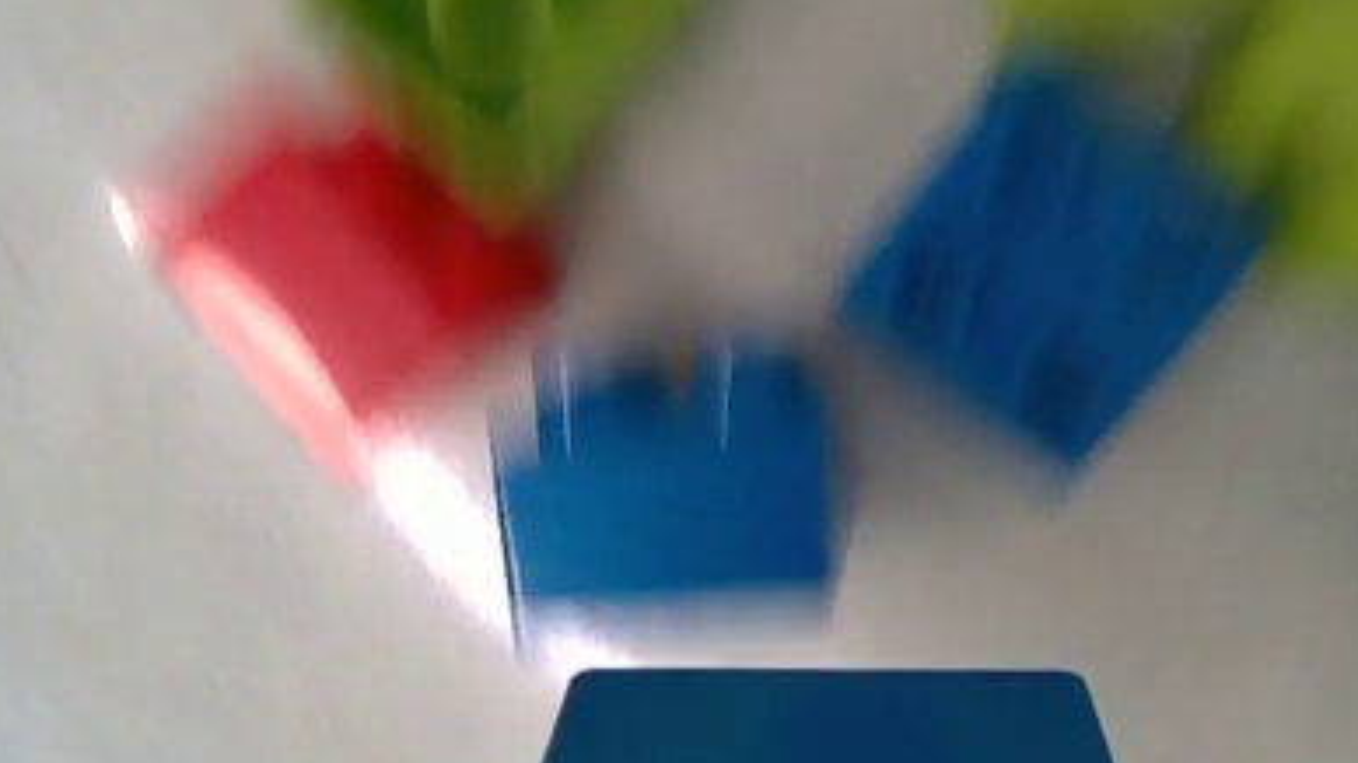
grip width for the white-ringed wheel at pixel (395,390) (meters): not found
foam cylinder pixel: not in view
